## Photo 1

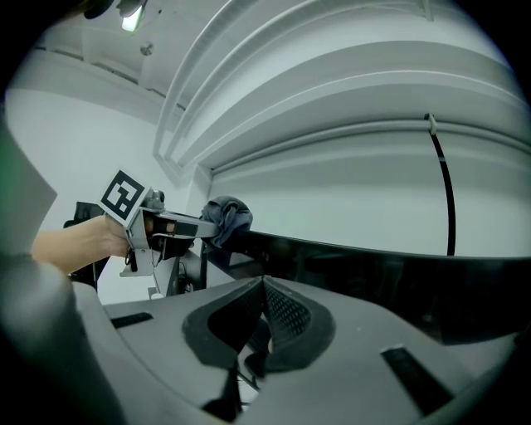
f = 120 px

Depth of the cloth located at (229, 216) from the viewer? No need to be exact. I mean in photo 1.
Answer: ~22 cm
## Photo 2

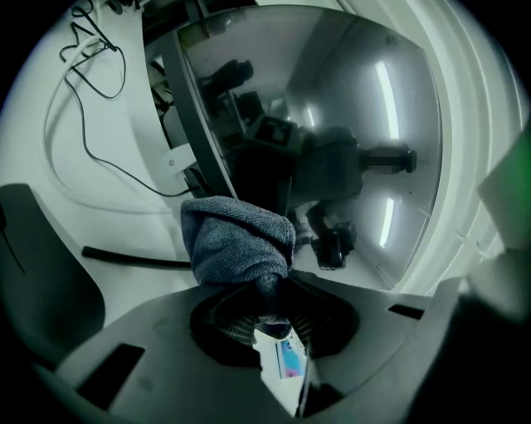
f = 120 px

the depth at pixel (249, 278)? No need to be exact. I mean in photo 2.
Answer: ~8 cm
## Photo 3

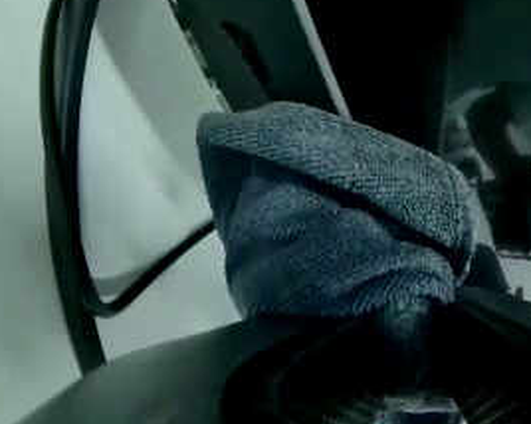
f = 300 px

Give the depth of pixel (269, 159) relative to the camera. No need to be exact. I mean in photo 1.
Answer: ~82 cm
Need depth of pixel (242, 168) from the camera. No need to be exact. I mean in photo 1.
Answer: ~100 cm
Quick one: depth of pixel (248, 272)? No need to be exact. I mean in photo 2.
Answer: ~8 cm
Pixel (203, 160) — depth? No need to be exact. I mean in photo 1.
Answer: ~114 cm
